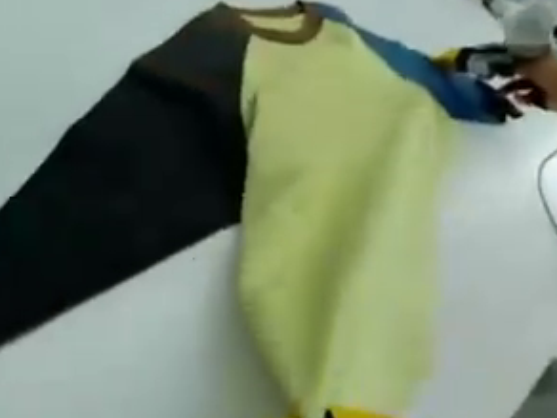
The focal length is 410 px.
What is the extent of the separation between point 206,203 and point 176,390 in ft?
0.35

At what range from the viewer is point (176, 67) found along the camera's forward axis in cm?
27.7

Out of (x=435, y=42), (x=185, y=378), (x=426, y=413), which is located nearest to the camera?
(x=185, y=378)

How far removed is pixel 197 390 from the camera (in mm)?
175

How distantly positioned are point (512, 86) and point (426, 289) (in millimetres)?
377

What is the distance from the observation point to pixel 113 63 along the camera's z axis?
10.17 inches

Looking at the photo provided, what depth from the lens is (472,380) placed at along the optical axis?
252mm

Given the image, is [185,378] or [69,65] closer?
[185,378]

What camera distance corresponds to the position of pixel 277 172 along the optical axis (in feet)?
0.84

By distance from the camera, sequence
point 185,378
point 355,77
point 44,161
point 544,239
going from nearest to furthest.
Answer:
point 185,378, point 44,161, point 355,77, point 544,239

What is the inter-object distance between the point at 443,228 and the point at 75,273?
286 mm

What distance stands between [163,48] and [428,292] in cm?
26.8

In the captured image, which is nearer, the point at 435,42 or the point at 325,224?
the point at 325,224

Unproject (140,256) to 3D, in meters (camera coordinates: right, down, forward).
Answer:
(-0.070, 0.023, 0.196)

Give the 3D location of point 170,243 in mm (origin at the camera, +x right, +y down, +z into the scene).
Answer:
(-57, 18, 208)

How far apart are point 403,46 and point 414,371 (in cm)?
43.1

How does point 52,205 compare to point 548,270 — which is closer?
point 52,205

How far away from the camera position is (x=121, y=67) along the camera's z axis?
10.23 inches

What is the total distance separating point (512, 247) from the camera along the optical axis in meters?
0.38

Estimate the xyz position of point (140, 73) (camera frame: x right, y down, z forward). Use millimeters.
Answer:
(-97, -93, 259)

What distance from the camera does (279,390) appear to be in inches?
7.54

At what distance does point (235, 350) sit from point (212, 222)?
0.237ft

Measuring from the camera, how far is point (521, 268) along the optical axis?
1.193 feet
